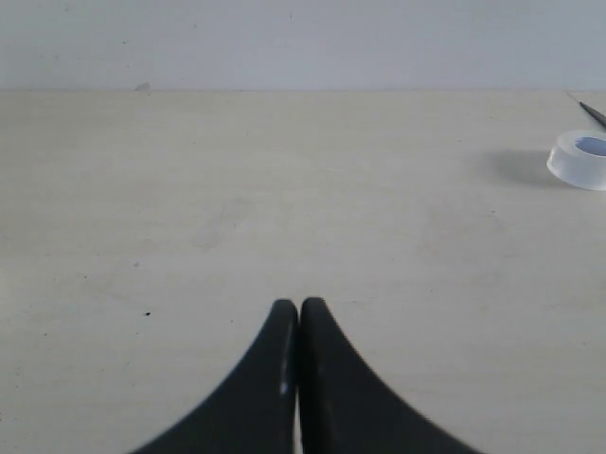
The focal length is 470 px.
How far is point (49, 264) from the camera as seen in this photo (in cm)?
38.6

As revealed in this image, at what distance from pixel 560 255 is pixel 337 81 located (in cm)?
39.8

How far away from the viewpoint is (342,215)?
439mm

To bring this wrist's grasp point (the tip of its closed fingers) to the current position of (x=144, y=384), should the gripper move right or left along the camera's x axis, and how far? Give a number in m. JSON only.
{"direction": "left", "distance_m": 0.098}

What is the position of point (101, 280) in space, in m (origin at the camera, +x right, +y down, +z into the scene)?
(-0.158, 0.059, 0.371)

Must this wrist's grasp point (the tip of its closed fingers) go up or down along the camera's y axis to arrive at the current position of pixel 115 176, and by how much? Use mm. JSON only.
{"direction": "up", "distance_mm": 63}

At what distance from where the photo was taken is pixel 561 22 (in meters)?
0.628

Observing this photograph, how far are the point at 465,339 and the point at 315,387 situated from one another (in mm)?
273

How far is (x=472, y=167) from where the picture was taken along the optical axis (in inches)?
19.99

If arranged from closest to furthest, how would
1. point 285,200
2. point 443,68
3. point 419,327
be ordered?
point 419,327 < point 285,200 < point 443,68

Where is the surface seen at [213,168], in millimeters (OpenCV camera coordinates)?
(-96, -40, 510)

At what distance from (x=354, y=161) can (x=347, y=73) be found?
0.675 ft

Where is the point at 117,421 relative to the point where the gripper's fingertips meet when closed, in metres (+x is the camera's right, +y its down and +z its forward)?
(-0.107, 0.095, 0.156)

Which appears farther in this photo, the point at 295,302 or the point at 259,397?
the point at 295,302

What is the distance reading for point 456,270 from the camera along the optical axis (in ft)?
1.243

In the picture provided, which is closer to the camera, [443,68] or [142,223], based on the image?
[142,223]

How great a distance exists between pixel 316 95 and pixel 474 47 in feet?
0.743

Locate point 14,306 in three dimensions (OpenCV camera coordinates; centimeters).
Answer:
(-21.3, 7.5, 34.9)

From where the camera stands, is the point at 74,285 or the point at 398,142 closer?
the point at 74,285

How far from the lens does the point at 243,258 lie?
1.283ft

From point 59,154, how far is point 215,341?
338 millimetres

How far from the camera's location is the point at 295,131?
1.904 ft

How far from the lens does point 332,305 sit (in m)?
0.349

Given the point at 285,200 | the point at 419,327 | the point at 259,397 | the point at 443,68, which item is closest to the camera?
the point at 259,397

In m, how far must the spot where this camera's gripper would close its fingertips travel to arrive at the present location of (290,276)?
0.254

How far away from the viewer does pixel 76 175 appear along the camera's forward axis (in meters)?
0.498

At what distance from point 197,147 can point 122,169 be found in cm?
8.8
